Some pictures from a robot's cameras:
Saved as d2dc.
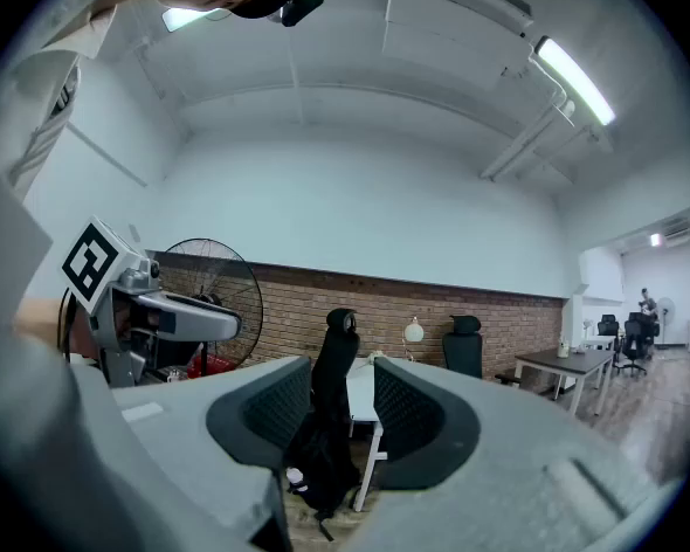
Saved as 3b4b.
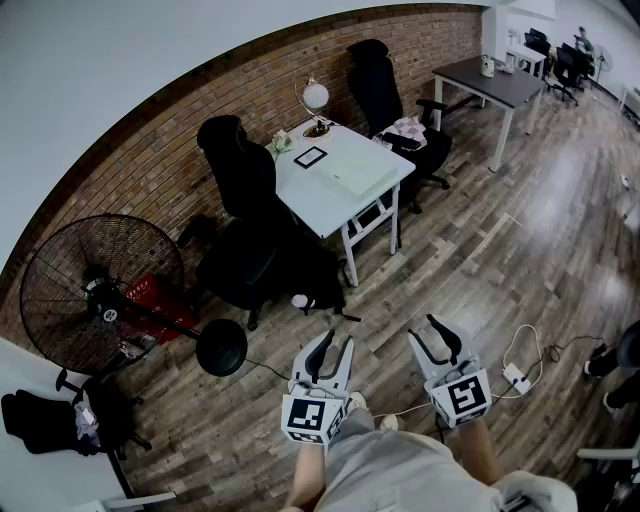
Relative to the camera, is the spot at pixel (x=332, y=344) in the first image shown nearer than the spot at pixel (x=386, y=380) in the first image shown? no
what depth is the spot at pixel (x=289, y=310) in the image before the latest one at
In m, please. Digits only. 1.46
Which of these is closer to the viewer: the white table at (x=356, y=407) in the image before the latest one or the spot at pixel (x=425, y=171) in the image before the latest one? white table at (x=356, y=407) in the image before the latest one
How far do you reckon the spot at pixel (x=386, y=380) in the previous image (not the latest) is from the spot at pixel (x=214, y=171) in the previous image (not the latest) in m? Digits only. 2.32
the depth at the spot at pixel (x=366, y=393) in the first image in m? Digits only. 0.80
